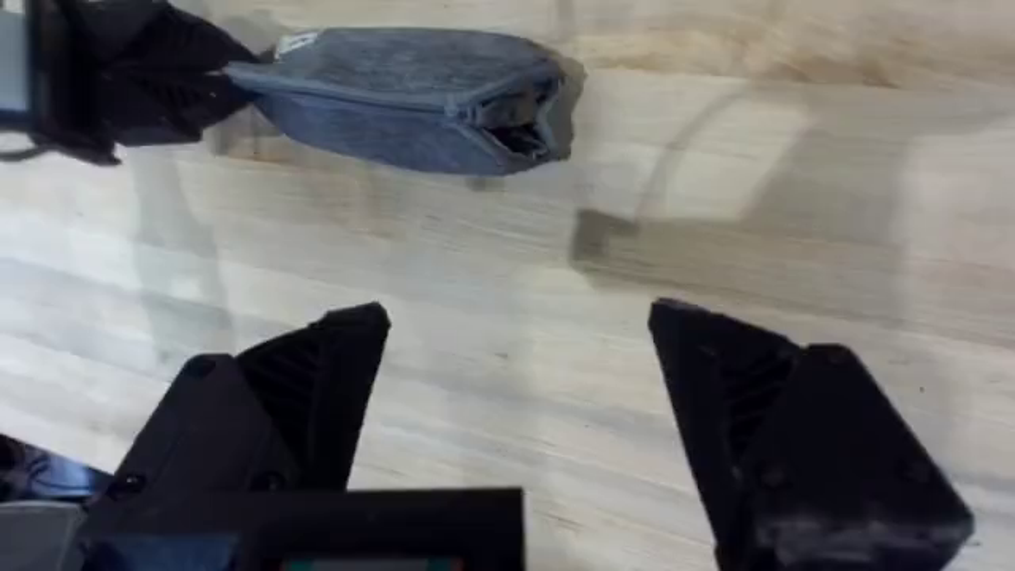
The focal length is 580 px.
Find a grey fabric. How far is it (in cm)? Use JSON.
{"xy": [409, 97], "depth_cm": 33.4}
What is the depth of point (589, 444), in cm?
43.2
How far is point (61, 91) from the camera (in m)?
0.353
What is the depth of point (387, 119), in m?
0.348
